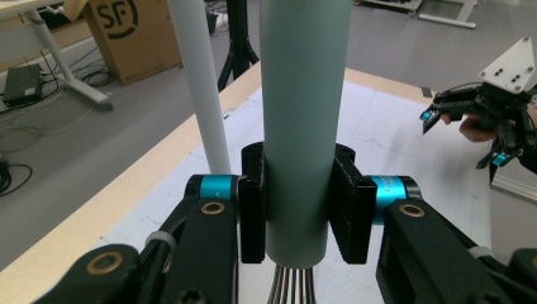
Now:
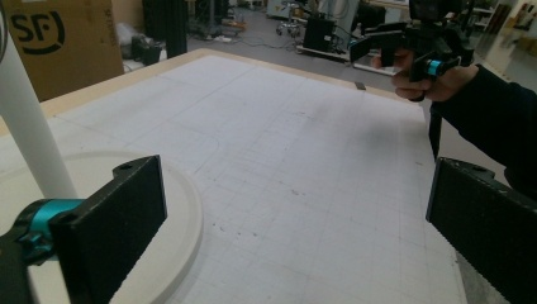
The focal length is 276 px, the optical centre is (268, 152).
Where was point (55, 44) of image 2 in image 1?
[131, 27]
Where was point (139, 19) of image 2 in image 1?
out of view
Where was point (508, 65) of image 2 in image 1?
out of view
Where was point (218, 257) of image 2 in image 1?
[326, 279]
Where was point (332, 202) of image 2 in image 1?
hidden
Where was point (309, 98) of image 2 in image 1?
[379, 119]
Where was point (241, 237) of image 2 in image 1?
[338, 265]
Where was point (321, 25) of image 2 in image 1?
out of view
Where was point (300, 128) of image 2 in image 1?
[372, 158]
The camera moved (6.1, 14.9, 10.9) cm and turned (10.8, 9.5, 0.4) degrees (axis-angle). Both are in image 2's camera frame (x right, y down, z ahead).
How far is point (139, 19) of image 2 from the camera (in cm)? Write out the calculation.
Match in image 1: out of view, so can't triangulate
Estimated depth ≈ 292.0 cm
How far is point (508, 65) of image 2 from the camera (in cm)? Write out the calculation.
Match in image 1: out of view, so can't triangulate
Estimated depth ≈ 356.6 cm
